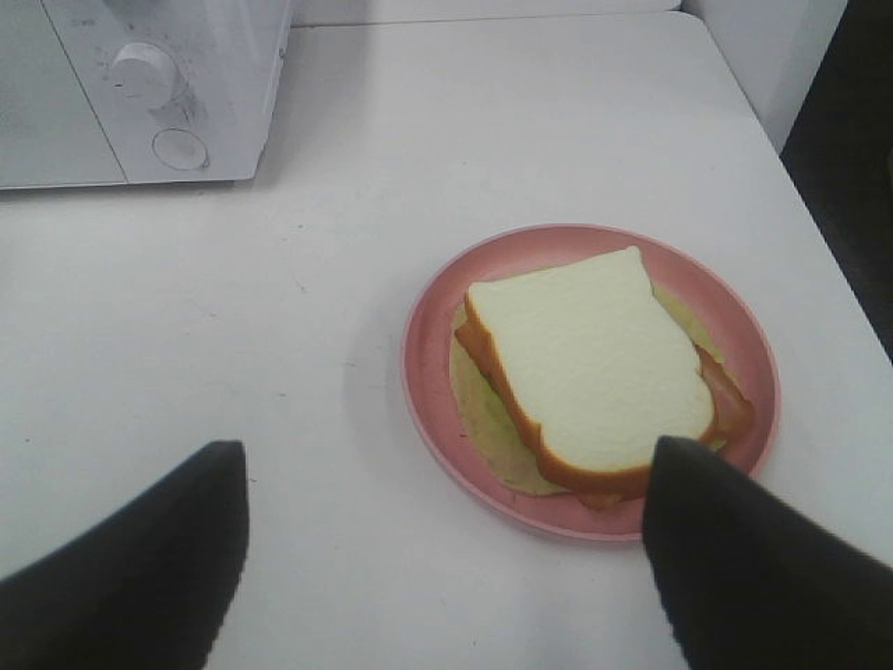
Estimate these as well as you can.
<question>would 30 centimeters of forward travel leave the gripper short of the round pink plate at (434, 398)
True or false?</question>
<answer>false</answer>
